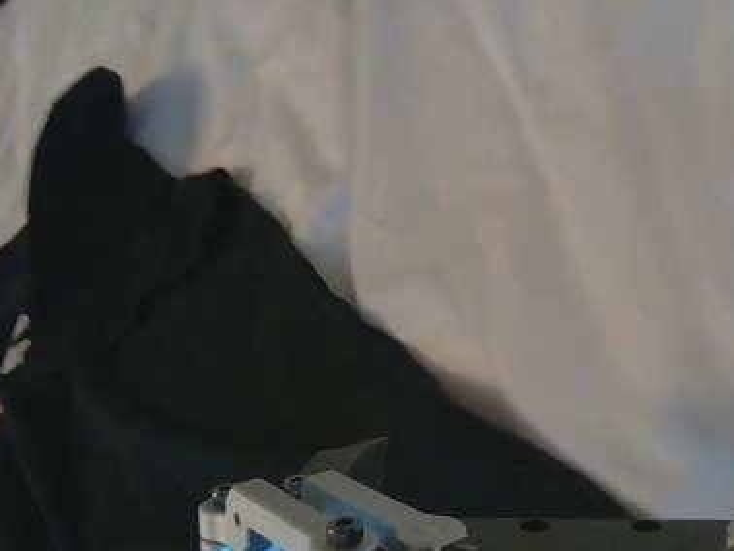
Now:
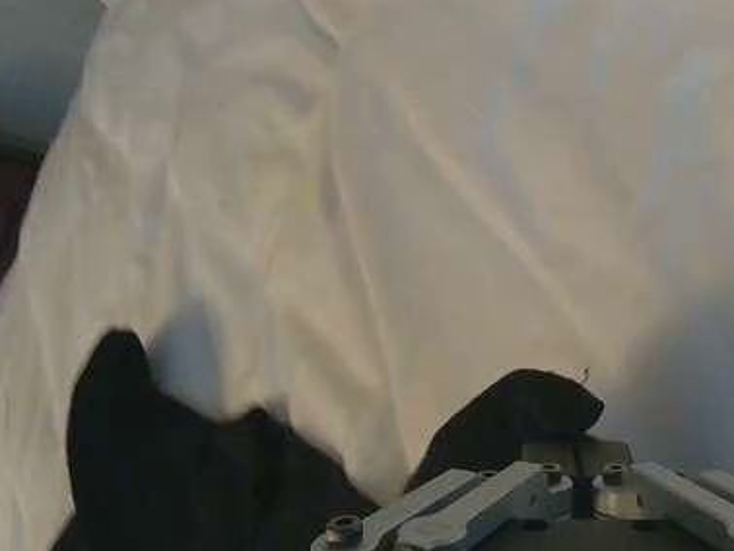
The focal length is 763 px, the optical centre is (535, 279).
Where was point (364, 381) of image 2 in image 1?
[330, 163]
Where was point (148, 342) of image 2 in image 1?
[132, 95]
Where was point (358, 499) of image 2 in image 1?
[295, 261]
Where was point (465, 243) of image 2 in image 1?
[458, 60]
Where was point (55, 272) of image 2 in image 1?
[49, 16]
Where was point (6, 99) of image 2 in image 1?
out of view
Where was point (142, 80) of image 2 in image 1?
out of view
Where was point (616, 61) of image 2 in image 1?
out of view
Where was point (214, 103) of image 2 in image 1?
out of view
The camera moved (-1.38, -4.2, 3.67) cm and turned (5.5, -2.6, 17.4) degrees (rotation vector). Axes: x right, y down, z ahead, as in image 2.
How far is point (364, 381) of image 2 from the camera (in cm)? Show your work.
In image 1: (330, 163)
Lens distortion: small
With the camera's turn undone = (330, 163) rotated by (-5.5, 2.6, -17.4) degrees = (354, 297)
Disparity in y = 297 - 381 = -84 px
Pixels from centre = 297 - 279 = 18 px
Depth = (focal length * move down - pixels from centre * move ahead) / disparity = (763 * (-4.2) - 18 * 3.67) / (-84) = (-3204.6 - 66.06) / (-84) = -3270.66 / (-84) = 38.9 cm
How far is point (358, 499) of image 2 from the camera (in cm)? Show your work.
In image 1: (295, 261)
Lens distortion: small
With the camera's turn undone = (295, 261) rotated by (-5.5, 2.6, -17.4) degrees = (347, 400)
Disparity in y = 400 - 499 = -99 px
Pixels from centre = 400 - 279 = 121 px
Depth = (focal length * move down - pixels from centre * move ahead) / disparity = (763 * (-4.2) - 121 * 3.67) / (-99) = (-3204.6 - 444.07) / (-99) = -3648.67 / (-99) = 36.9 cm
